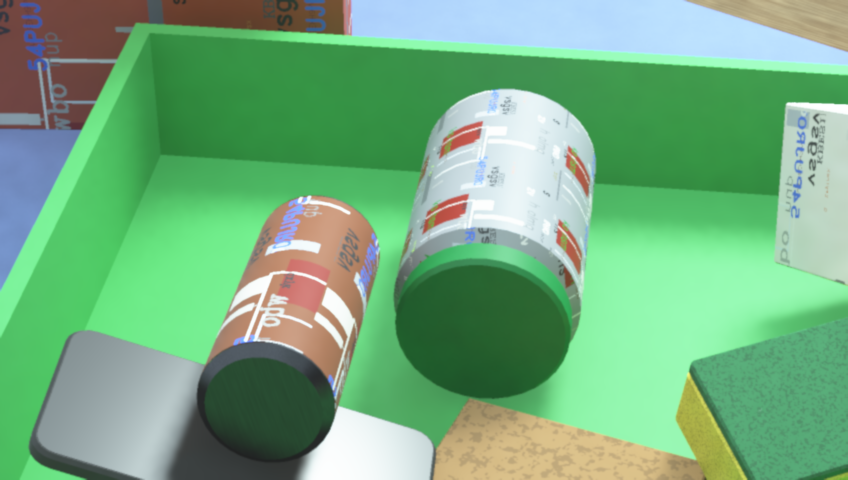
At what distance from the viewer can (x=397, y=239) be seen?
972 millimetres

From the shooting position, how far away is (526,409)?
2.842 ft

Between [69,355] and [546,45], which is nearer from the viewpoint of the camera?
[69,355]

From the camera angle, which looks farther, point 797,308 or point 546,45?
point 546,45

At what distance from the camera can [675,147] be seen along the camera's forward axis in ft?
3.261

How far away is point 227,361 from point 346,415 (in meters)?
0.077

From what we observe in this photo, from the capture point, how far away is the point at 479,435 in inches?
32.29

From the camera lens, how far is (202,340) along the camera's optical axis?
907 millimetres

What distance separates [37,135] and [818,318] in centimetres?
42.0

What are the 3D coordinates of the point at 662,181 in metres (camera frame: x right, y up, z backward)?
(0.120, 0.030, -1.006)

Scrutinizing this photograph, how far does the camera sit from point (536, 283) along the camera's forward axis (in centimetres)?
82.6

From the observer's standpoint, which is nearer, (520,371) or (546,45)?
(520,371)

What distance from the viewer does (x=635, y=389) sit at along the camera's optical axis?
877 millimetres

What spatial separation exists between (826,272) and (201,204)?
31.5 cm

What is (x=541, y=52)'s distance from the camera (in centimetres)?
97.7

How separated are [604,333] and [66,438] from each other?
0.903 feet

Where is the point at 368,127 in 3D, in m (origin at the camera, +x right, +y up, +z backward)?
(-0.028, 0.057, -1.010)
